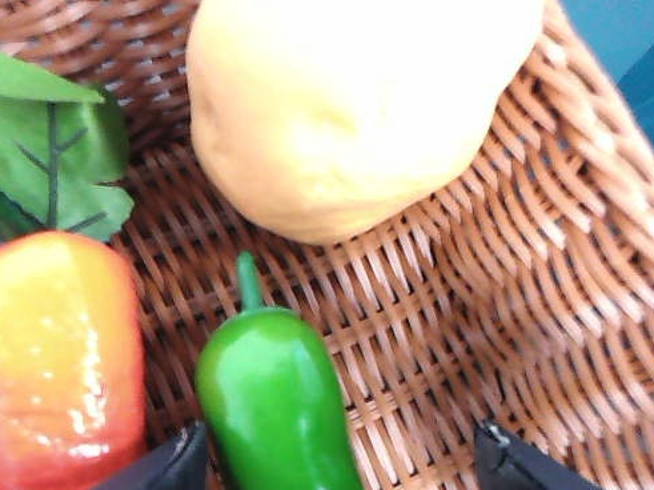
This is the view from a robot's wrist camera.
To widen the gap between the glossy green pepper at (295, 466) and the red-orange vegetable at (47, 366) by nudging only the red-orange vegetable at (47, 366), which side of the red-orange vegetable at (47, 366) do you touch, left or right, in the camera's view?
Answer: right
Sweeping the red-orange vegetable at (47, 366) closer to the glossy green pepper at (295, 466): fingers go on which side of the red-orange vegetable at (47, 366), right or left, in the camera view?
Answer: left
